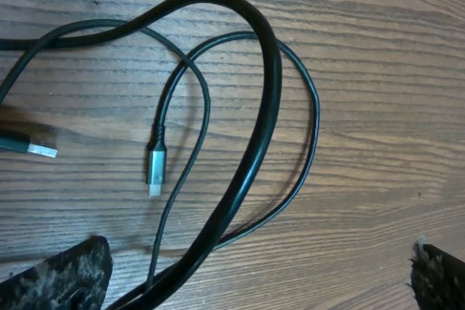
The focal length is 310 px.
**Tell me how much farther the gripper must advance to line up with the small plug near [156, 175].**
Around 0.090 meters to go.

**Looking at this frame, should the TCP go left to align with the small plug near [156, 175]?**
yes

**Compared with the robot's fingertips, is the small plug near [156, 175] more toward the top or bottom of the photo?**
The small plug near [156, 175] is closer to the top edge than the robot's fingertips.

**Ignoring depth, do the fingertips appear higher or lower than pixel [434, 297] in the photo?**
In the photo, the fingertips appear higher than pixel [434, 297].

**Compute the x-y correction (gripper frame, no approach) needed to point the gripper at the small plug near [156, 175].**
You'd move 0.066 meters to the left and 0.026 meters down.

